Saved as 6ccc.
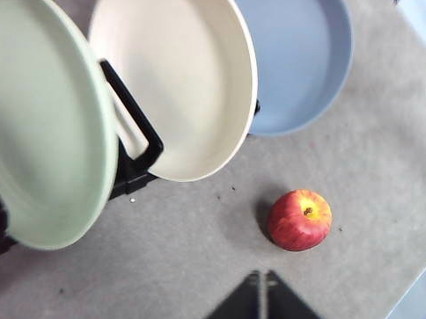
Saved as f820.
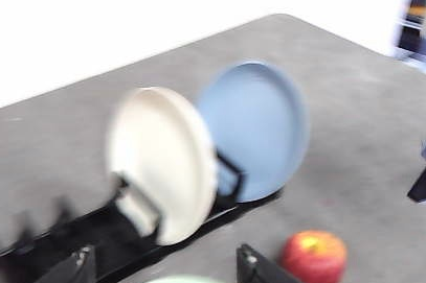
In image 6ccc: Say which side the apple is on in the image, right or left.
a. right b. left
a.
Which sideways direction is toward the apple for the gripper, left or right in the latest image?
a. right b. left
a.
